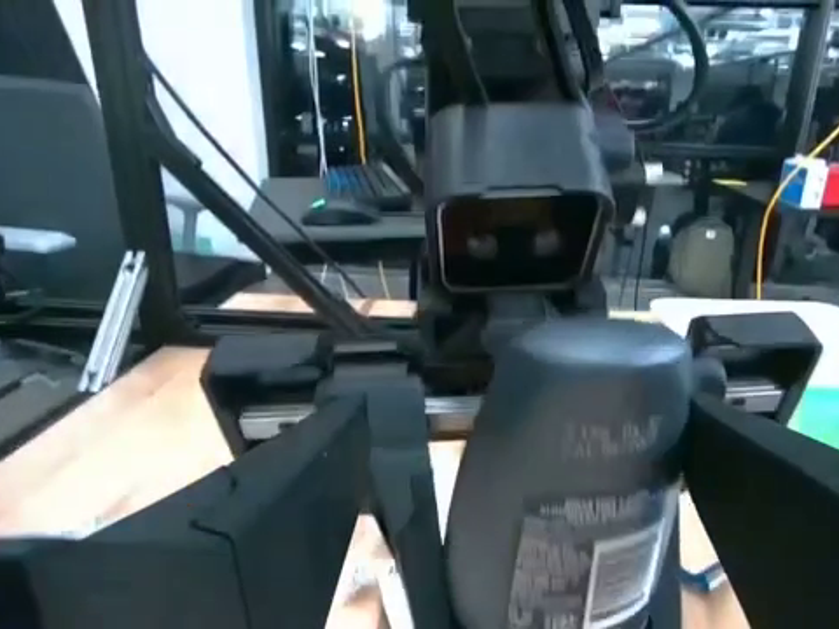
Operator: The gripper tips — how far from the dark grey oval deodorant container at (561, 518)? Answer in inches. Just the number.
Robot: 0.9
